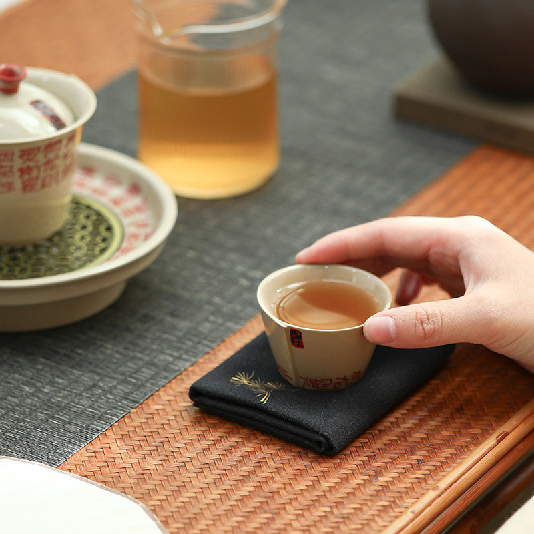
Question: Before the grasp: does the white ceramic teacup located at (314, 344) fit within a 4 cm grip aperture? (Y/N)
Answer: N

